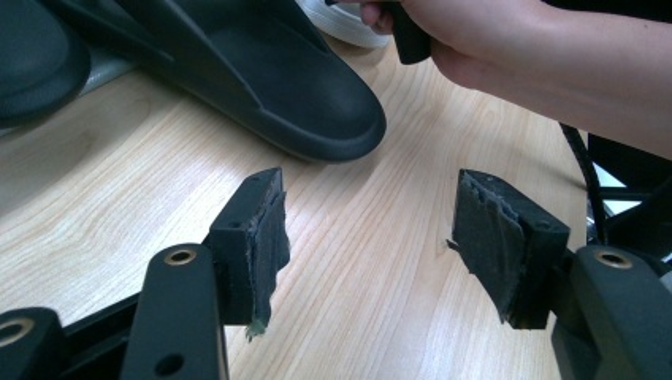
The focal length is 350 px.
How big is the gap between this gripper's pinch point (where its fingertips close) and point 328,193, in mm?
127

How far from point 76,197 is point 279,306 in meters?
0.123

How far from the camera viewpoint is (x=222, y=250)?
0.240 ft

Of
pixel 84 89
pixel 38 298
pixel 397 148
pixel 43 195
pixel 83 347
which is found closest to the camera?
pixel 83 347

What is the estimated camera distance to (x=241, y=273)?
0.074 m

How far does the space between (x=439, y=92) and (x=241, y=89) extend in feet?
0.729

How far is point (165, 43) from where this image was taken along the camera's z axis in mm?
198

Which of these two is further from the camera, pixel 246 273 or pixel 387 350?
pixel 387 350

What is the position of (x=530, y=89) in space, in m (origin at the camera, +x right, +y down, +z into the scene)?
(0.120, -0.063, 0.212)

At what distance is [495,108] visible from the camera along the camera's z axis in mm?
373

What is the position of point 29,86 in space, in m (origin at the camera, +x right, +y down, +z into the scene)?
(-0.149, -0.051, 0.166)

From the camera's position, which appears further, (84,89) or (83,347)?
(84,89)

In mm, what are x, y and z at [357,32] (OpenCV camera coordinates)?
(19, -141, 305)

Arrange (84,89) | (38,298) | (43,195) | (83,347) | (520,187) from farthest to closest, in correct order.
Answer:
(520,187)
(84,89)
(43,195)
(38,298)
(83,347)

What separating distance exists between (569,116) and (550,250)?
0.189 metres

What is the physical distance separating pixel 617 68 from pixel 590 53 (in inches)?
0.68

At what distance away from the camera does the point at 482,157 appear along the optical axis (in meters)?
0.320

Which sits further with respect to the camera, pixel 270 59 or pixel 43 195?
pixel 270 59

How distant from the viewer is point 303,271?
203mm

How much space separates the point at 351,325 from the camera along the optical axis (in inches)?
7.75

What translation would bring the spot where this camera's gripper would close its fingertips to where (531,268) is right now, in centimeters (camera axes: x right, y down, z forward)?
(3.3, 1.5, -3.7)

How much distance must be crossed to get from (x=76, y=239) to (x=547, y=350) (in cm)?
29.5

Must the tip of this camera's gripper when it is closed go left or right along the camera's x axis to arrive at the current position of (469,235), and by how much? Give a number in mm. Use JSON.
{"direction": "right", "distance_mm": 28}

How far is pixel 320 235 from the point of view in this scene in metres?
0.220

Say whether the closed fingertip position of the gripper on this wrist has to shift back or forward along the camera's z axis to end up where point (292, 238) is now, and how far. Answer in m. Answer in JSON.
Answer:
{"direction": "forward", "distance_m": 0.100}

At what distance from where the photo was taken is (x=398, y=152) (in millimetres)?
284

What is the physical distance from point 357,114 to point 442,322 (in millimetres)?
152
